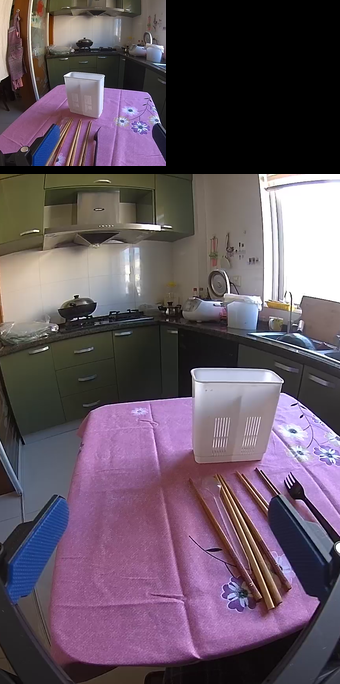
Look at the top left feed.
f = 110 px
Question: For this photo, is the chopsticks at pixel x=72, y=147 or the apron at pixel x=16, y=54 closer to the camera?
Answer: Between the chopsticks at pixel x=72, y=147 and the apron at pixel x=16, y=54, the one that comes first in depth is the chopsticks.

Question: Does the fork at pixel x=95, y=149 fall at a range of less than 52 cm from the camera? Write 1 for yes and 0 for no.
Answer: 1

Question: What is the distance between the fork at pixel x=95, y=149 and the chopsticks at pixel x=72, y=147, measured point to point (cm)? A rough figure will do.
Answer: Straight-line distance, the fork at pixel x=95, y=149 to the chopsticks at pixel x=72, y=147: 7 cm.

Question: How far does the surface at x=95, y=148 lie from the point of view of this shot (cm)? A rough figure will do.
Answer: The surface at x=95, y=148 is at a depth of 28 cm.

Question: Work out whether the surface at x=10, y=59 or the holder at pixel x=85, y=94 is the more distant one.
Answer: Looking at the surface at x=10, y=59 and the holder at pixel x=85, y=94, the one further back is the surface at x=10, y=59.

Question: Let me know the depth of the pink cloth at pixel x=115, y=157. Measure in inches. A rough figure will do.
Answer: The range from the camera to the pink cloth at pixel x=115, y=157 is 10 in.

